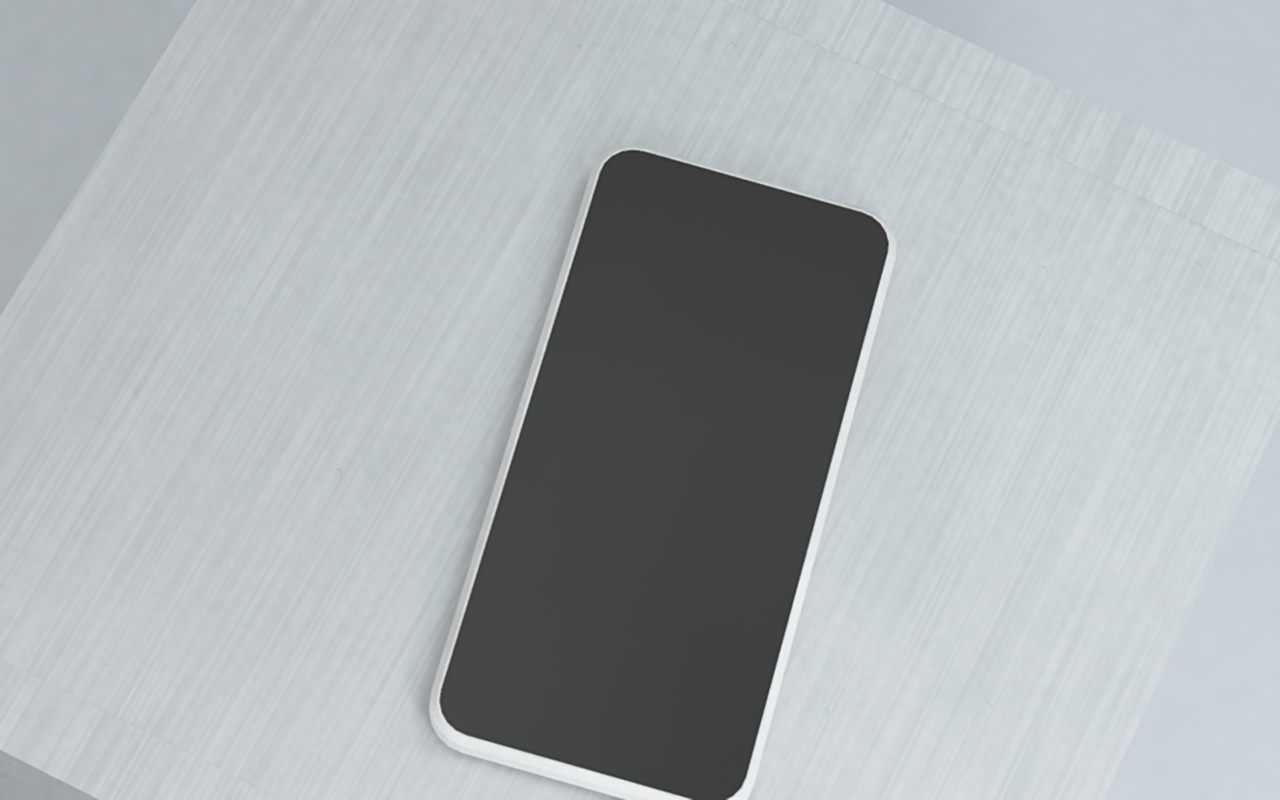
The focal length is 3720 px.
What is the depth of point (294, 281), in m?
0.852
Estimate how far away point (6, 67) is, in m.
1.225
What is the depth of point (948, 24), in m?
1.259
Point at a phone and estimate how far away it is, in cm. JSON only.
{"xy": [665, 482], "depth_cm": 83.2}
